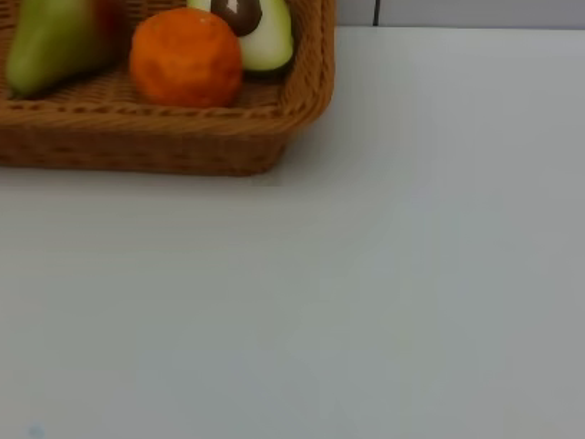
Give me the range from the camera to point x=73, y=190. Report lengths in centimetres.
55.0 centimetres.
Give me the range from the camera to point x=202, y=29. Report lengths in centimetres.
55.3 centimetres.
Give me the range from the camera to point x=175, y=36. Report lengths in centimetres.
54.9 centimetres.
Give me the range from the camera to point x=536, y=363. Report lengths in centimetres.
46.3 centimetres.
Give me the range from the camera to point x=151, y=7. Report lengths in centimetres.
63.8 centimetres.
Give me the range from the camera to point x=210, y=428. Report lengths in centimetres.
42.8 centimetres.
